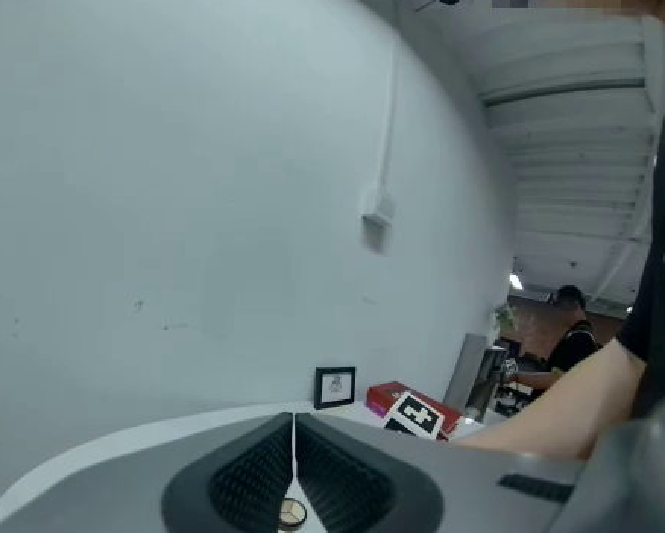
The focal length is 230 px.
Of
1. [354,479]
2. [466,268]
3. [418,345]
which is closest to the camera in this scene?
[354,479]

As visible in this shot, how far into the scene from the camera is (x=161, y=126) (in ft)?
1.078

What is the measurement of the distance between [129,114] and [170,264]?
0.301m

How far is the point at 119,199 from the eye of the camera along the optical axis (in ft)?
0.957

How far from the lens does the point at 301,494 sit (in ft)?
0.822

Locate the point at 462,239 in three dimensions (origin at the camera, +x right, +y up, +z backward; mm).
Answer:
(631, 144, -1093)

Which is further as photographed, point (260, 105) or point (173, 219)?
point (260, 105)

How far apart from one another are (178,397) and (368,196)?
26.80 inches

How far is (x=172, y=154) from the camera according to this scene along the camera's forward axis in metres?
0.346

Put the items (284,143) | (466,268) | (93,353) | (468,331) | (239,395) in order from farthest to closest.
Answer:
1. (468,331)
2. (466,268)
3. (284,143)
4. (239,395)
5. (93,353)

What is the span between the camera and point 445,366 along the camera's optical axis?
1.135m

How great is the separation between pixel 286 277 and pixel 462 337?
3.899 ft

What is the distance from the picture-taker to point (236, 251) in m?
0.435

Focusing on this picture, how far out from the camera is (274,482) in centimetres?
6.5

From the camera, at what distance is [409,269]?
811mm

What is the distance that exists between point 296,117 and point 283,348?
1.817 ft

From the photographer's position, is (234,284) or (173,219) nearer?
(173,219)

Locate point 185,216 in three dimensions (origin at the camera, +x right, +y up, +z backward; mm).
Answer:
(-265, 102, -370)

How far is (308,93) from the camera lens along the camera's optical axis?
0.525m

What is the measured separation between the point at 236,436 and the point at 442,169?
43.97 inches

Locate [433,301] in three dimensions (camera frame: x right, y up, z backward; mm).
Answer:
(427, -137, -947)

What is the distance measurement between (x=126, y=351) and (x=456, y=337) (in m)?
1.393
